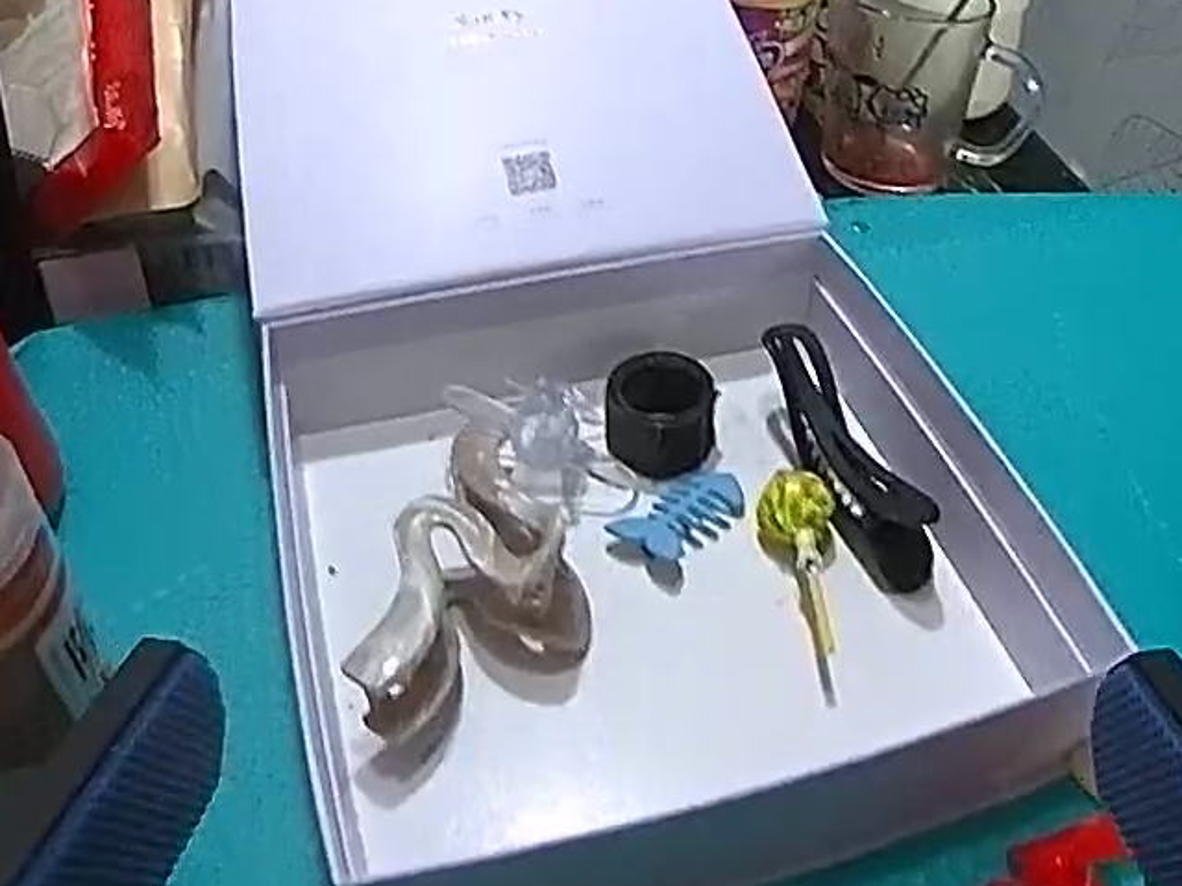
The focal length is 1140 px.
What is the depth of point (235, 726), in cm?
32.3
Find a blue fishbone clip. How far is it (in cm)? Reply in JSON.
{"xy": [666, 529], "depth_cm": 38.1}
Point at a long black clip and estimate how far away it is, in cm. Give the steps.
Position in the image: (846, 459)
Edges: (760, 341), (931, 581)
Apparent size = √((931 - 760)² + (581 - 341)²) = 295 px
Actual size ≈ 10.8 cm
Depth = focal length × actual size / apparent size = 1140 × 10.8 / 295 = 41.7 cm
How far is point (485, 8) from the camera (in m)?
0.483
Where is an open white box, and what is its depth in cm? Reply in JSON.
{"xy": [705, 864], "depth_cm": 27.1}
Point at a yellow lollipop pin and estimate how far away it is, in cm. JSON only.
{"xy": [801, 539], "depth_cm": 36.9}
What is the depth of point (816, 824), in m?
0.276
